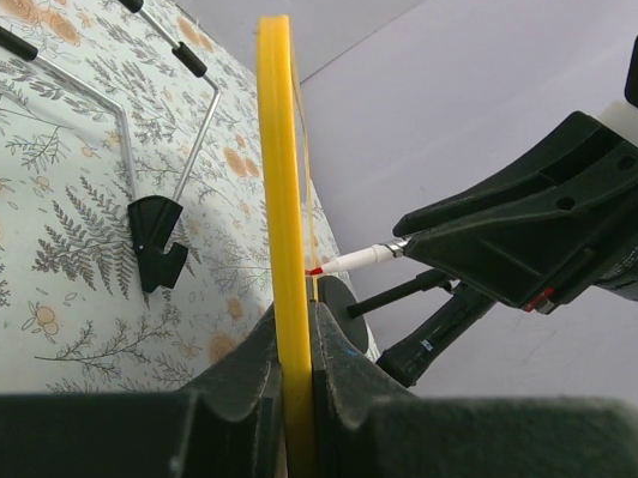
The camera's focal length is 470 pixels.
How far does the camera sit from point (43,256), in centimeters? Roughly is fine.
26 centimeters
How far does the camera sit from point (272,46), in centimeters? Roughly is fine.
9 centimeters
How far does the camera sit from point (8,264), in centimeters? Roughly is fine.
24 centimeters
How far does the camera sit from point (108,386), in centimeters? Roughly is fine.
26 centimeters
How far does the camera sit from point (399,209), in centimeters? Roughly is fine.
77 centimeters
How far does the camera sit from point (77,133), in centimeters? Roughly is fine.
34 centimeters
